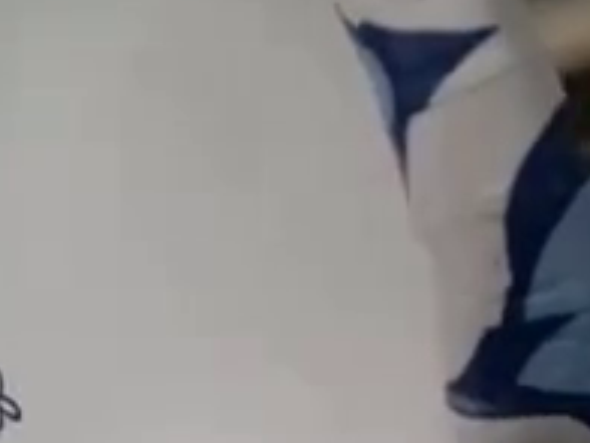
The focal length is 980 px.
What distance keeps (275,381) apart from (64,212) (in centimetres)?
4.5

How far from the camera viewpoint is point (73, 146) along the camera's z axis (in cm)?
15.7

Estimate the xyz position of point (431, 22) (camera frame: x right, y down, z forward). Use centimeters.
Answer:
(1.0, -1.4, 7.0)

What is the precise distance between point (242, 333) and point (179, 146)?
0.029 metres

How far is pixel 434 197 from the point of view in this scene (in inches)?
2.77

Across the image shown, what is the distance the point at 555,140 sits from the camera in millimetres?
69

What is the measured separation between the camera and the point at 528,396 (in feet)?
0.228

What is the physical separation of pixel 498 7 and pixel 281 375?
0.281 ft

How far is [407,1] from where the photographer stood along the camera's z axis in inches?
2.77

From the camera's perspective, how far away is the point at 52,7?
15.1 cm

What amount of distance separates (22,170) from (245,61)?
0.048m

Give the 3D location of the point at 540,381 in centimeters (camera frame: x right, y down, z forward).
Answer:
(1.8, 1.2, 6.9)

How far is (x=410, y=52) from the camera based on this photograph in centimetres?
7.0

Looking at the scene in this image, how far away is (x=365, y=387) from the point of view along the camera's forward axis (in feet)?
0.448

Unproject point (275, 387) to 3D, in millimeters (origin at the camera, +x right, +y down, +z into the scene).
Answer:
(-3, 25, 146)

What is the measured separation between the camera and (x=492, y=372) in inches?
2.74
